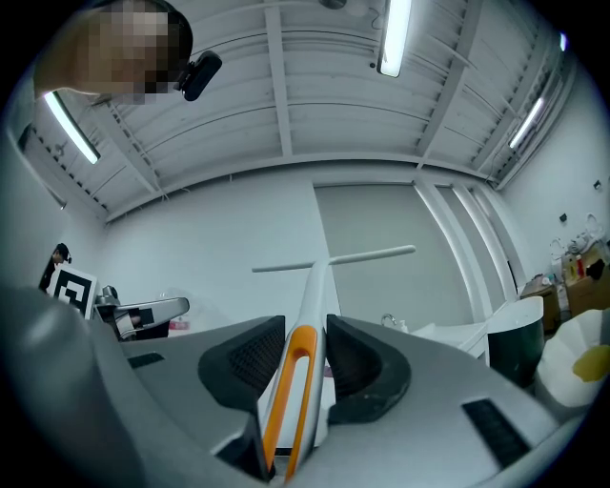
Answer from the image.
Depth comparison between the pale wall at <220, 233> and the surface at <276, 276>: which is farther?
pale wall at <220, 233>
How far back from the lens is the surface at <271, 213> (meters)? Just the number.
1.278
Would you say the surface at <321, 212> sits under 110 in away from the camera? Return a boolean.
True
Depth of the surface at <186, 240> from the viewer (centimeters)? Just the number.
116.8
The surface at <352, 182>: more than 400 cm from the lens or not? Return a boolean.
False
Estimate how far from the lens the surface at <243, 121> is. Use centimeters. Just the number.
111.6
